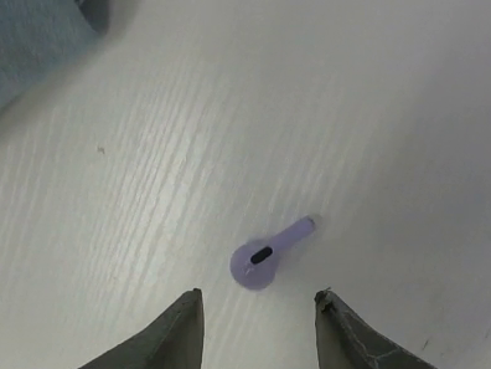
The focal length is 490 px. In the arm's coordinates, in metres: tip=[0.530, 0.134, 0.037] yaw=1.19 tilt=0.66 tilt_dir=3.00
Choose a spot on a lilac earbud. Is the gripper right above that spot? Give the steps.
Lilac earbud: pixel (256, 261)
Where the gripper would land: (272, 275)
Offset right in the picture ~ -0.005 m
Offset up in the picture ~ 0.005 m
Picture right, in the arm's axes = (cos(yaw), sin(yaw)) = (cos(1.19), sin(1.19)) = (0.372, 0.928)
Picture up, in the arm's axes = (-sin(yaw), cos(yaw)) = (-0.928, 0.372)
Move = offset right * picture right + offset up * picture up = -0.005 * (0.372, 0.928) + 0.005 * (-0.928, 0.372) = (-0.007, -0.003) m
New position = tip + move = (0.530, 0.134) + (-0.007, -0.003) = (0.523, 0.131) m
Distance to move = sqrt((-0.007)**2 + (-0.003)**2) = 0.008 m
Lined up (within 0.02 m)? 0.008 < 0.02, so yes
